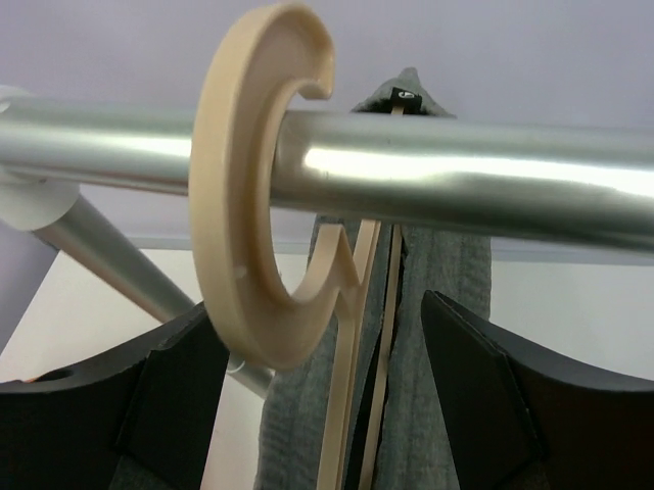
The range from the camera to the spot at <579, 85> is 36 cm.
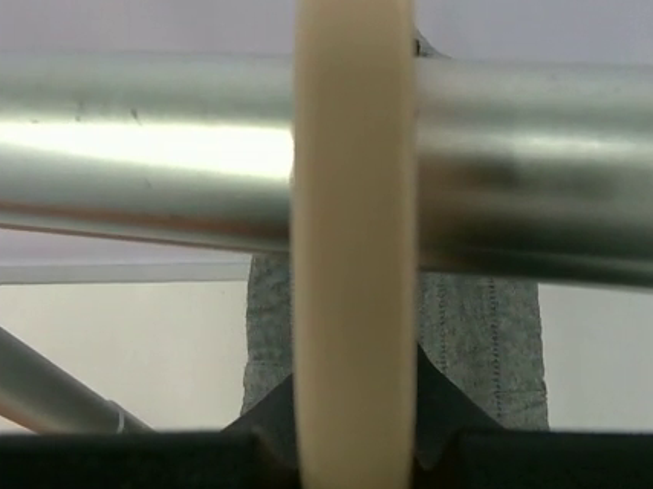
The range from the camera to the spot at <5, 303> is 67 cm.
